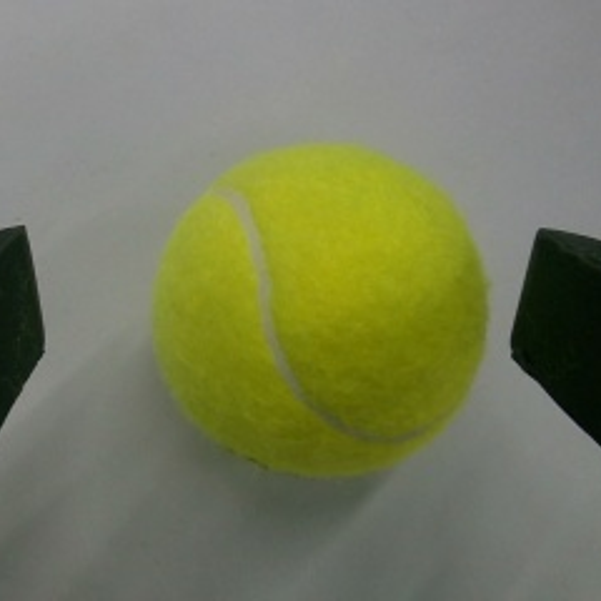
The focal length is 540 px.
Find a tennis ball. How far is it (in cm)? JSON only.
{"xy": [321, 281], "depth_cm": 8.3}
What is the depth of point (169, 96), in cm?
16.5
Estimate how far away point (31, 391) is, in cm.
13.0
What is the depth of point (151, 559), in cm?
12.0
